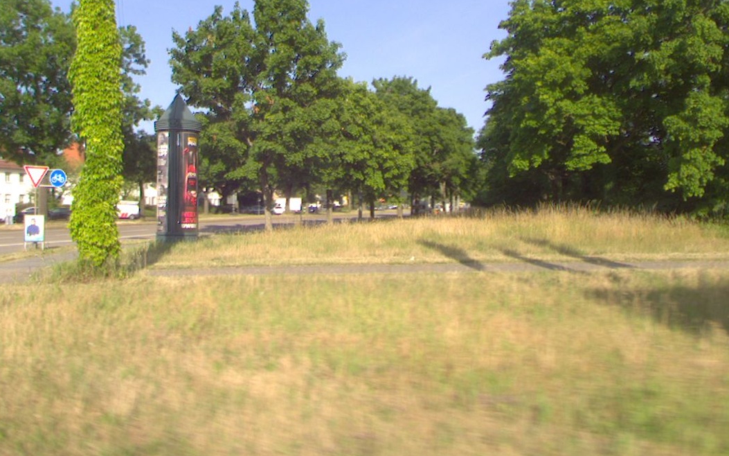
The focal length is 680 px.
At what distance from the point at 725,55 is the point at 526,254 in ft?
45.3

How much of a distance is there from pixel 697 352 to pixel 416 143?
45014mm

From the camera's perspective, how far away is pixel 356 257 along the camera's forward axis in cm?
1785

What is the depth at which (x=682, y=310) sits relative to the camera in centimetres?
936

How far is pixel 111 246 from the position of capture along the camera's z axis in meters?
12.2

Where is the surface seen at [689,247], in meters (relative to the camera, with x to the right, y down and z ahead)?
(9.06, 0.50, 20.70)

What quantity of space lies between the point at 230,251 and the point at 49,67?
25127 millimetres

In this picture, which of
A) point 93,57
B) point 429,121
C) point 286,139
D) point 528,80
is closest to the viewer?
point 93,57

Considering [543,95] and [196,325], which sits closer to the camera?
[196,325]

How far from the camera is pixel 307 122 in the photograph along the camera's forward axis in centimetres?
2859

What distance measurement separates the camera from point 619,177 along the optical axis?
4194cm

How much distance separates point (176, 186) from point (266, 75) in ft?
27.6

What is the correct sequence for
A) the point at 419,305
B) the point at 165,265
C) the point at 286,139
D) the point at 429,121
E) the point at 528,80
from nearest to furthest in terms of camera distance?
the point at 419,305, the point at 165,265, the point at 286,139, the point at 528,80, the point at 429,121

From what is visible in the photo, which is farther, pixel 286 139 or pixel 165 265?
pixel 286 139

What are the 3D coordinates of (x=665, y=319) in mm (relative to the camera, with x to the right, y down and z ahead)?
(3666, 1073, 9029)

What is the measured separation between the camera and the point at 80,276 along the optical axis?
1196 cm

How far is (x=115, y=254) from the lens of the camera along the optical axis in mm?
12377

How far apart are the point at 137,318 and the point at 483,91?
40.1m

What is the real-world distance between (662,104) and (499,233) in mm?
11677

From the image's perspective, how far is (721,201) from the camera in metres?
28.7

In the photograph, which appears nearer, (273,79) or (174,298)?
(174,298)

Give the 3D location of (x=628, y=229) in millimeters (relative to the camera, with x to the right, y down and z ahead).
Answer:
(8378, 24, 23271)

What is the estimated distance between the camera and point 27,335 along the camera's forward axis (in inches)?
262
